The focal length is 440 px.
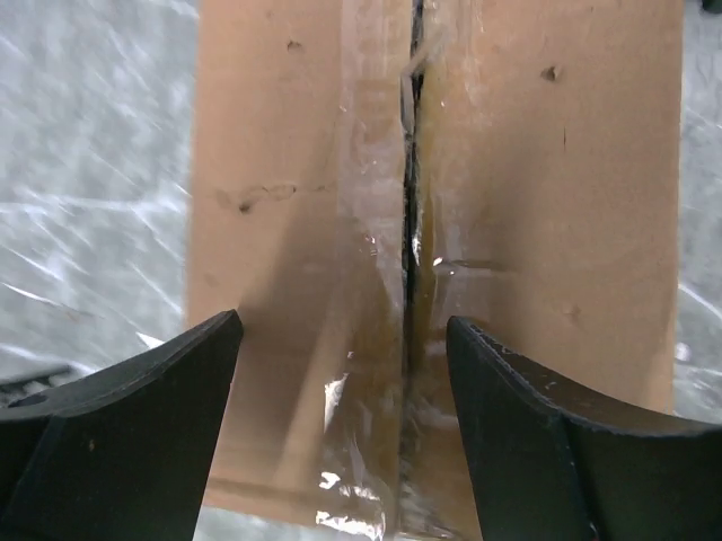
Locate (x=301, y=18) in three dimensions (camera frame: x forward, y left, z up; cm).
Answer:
(15.4, 2.0, 9.0)

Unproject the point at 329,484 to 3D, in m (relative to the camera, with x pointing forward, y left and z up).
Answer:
(0.148, 0.010, -0.071)

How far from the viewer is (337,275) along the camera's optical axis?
15.0 centimetres

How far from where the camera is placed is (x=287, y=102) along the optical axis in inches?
6.10

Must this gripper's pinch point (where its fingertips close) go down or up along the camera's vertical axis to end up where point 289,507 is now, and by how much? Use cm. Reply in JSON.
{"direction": "down", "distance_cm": 6.3}

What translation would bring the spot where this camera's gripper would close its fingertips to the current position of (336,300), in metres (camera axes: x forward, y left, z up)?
(0.000, 0.002, 0.009)

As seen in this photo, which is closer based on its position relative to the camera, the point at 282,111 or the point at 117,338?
the point at 282,111

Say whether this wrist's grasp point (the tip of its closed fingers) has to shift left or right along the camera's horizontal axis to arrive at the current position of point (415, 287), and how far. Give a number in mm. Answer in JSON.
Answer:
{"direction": "right", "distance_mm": 25}

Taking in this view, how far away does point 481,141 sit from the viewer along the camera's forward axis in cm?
14.5

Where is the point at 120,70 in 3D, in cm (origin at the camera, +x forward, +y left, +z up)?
(29.1, 16.0, 13.5)

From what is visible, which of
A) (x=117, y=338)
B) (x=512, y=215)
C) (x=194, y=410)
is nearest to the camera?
(x=194, y=410)

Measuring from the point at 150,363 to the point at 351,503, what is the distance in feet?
0.285

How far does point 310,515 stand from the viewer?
0.489 feet

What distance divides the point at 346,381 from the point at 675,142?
0.126 metres

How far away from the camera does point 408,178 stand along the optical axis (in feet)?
0.483

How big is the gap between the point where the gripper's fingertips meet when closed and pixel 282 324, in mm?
21

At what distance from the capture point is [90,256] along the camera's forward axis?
0.956 ft

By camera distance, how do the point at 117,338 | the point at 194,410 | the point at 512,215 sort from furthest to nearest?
the point at 117,338 > the point at 512,215 > the point at 194,410

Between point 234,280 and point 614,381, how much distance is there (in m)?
0.128

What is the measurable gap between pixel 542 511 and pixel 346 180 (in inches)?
4.34

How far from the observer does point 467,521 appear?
14.1 cm

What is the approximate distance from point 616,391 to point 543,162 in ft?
0.244

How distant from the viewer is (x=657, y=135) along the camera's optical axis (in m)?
0.132

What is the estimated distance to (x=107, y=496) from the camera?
0.075 metres

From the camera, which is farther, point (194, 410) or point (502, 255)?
point (502, 255)

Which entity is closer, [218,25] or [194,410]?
[194,410]

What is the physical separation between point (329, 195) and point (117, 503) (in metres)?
0.105
